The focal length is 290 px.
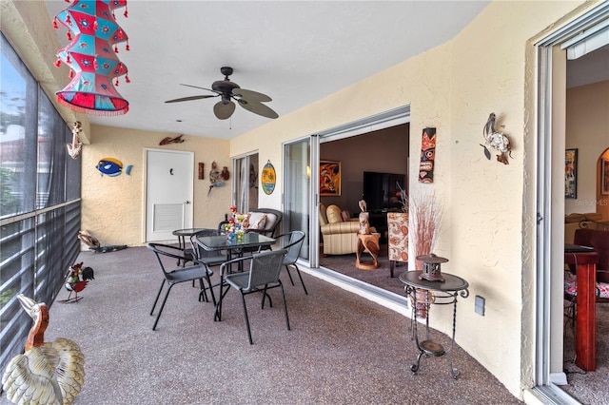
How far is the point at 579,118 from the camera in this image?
374 centimetres

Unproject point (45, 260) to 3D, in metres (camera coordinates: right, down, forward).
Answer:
(-2.55, 0.57, 2.87)

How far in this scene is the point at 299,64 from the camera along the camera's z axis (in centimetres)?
305

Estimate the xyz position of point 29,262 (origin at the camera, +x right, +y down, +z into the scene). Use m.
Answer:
(-2.25, 0.50, 2.39)

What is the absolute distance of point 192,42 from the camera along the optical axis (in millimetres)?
2611

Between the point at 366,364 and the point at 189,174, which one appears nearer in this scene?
the point at 366,364

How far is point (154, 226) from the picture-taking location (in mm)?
6543

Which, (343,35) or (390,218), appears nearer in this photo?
(343,35)

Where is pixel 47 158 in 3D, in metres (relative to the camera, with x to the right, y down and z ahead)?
(-2.60, -0.45, 2.95)

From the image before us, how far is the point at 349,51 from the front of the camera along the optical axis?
277cm

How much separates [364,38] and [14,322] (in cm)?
346

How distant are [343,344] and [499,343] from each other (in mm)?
1051

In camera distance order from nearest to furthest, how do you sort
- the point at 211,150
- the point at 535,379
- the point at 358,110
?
the point at 535,379
the point at 358,110
the point at 211,150

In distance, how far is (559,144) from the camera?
5.71 ft

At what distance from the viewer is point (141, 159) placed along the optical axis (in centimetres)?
635

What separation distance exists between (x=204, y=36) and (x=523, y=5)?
7.62 feet

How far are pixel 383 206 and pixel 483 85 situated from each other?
4827mm

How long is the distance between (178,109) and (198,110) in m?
0.31

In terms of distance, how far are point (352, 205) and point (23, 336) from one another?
5.79m

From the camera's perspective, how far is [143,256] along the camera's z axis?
5371mm

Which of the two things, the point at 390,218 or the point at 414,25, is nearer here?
the point at 414,25

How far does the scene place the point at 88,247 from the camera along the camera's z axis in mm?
5703

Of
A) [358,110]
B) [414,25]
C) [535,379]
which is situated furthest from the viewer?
[358,110]
